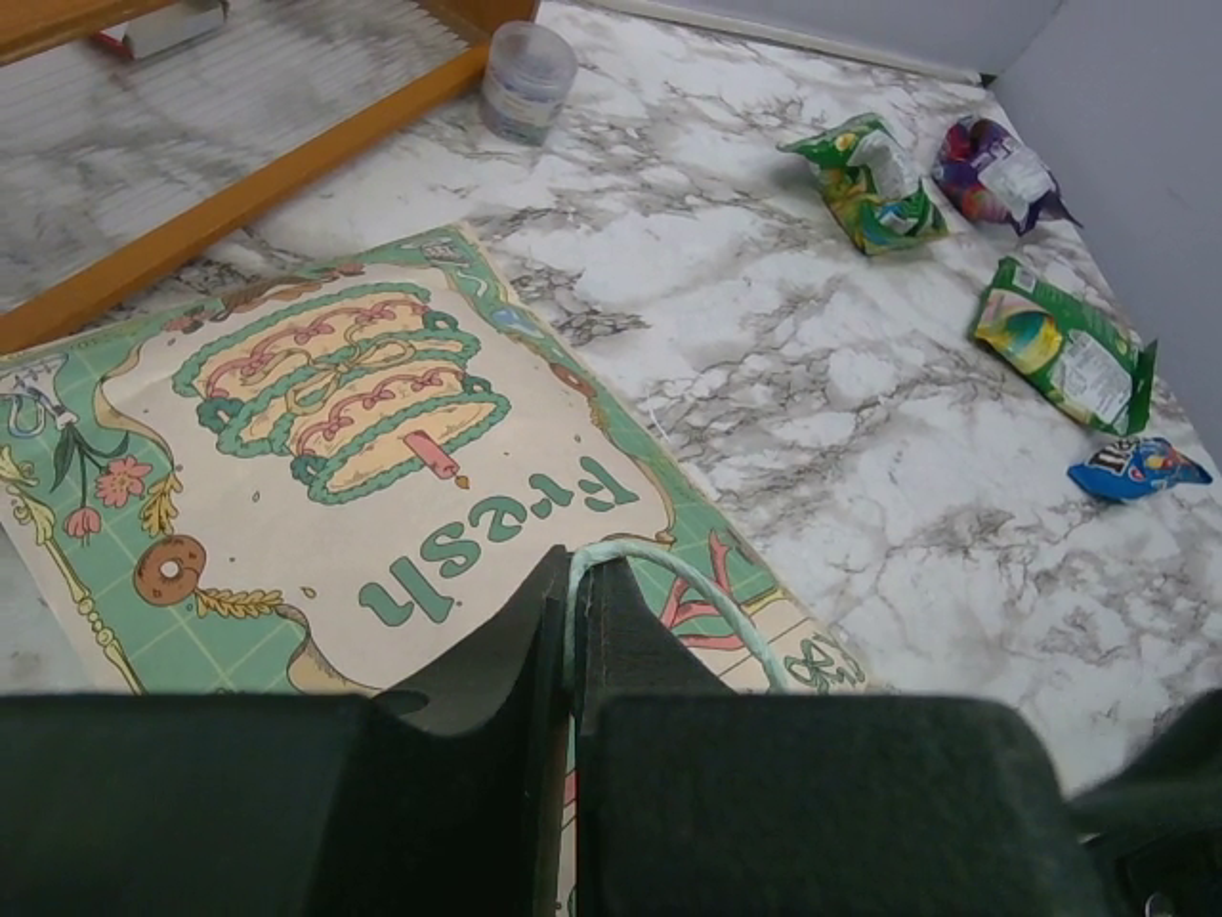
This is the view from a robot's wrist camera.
If the gripper is at the image centre, which way, right or left, must it move in the image to reach the multicolour snack packet located at (995, 180)? Answer: right
Suppose the blue packet located at (1131, 469) gets nudged to the right in the picture; would it end up more centred? Answer: no
Would the green packet located at (1072, 352) survive a crop that discards the right half of the image? Answer: no
If the image is covered over from the top downward, is the green packet located at (1072, 352) hidden before the multicolour snack packet located at (995, 180)? Answer: no
